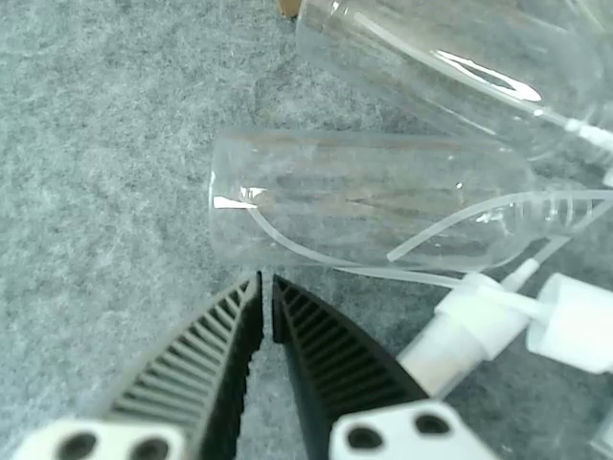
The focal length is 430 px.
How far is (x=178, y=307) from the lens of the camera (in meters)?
0.16

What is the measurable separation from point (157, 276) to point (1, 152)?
0.09m

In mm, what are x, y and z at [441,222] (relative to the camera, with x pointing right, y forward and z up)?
(46, 146, 4)

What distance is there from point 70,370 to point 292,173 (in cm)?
11.0

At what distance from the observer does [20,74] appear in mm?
187

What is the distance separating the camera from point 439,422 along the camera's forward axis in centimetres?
7.5

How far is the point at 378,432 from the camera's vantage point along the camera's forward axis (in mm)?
72

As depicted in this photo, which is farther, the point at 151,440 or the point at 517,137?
the point at 517,137

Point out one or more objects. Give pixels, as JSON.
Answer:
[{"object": "clear bottle", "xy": [364, 196]}]

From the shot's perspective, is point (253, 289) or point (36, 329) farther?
point (36, 329)

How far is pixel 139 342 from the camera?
0.16 metres

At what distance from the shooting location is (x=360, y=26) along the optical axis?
0.522 ft

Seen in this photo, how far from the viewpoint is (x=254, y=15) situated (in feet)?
0.57

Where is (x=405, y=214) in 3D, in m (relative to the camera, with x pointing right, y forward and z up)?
(0.034, 0.147, 0.007)

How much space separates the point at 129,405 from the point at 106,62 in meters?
0.15

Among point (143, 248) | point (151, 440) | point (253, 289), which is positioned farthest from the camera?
point (143, 248)

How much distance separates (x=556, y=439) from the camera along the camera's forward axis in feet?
0.46

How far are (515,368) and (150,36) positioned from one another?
7.46 inches
